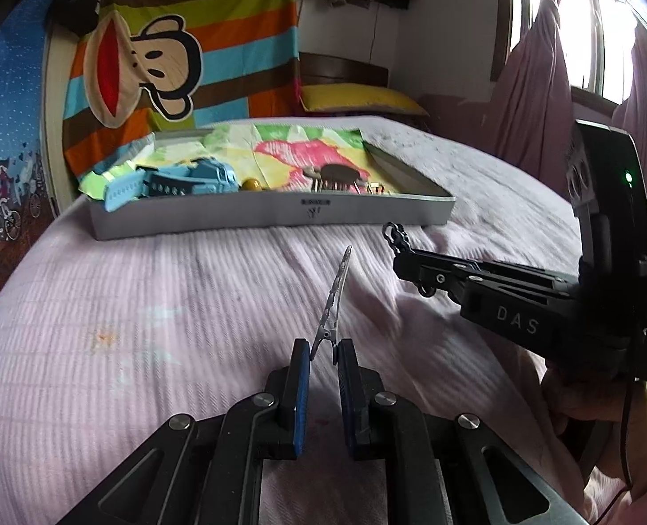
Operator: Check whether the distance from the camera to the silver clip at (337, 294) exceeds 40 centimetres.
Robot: no
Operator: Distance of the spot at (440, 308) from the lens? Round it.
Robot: 17 centimetres
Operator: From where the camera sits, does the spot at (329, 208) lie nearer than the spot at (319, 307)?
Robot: no
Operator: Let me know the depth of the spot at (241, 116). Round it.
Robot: 124 centimetres
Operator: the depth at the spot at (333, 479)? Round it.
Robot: 7 centimetres
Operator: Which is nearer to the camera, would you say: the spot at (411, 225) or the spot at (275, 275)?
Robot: the spot at (275, 275)
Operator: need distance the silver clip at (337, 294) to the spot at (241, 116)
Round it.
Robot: 140 centimetres
